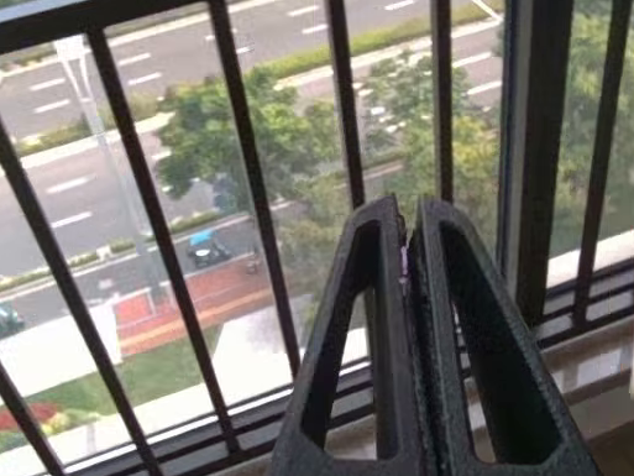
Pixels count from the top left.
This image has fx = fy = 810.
The range from the camera to the spot at (40, 454) is 46.1 inches.
The z-distance from the camera to the spot at (564, 94) is 41.5 inches.
Depth-wise, the spot at (585, 344) exceeds the spot at (571, 123) by 9.5 inches.
The spot at (83, 427) sits 48.5 inches from the camera.
The distance between the lens and the spot at (136, 382) is 47.4 inches.
